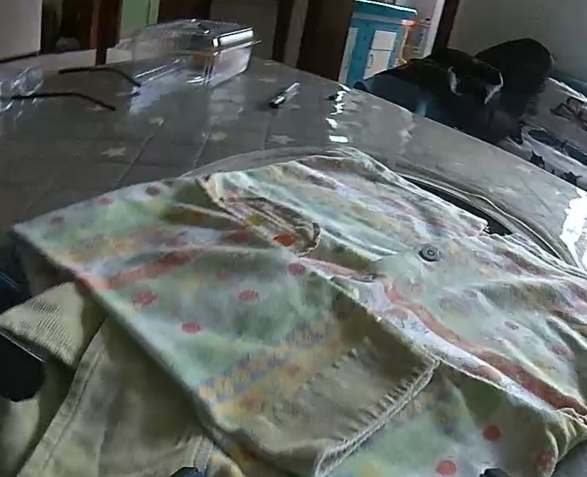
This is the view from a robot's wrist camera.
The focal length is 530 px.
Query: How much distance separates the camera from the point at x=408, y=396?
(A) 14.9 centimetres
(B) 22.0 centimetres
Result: B
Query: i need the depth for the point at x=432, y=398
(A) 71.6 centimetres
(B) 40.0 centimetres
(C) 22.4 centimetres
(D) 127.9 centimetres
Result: C
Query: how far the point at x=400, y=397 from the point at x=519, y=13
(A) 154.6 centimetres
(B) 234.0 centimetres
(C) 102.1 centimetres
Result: B
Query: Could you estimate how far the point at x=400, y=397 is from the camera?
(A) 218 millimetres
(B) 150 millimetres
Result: A
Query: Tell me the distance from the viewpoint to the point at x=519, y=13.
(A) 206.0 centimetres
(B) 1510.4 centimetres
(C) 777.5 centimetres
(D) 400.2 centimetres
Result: A
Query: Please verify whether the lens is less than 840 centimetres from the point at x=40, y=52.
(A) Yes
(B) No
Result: A
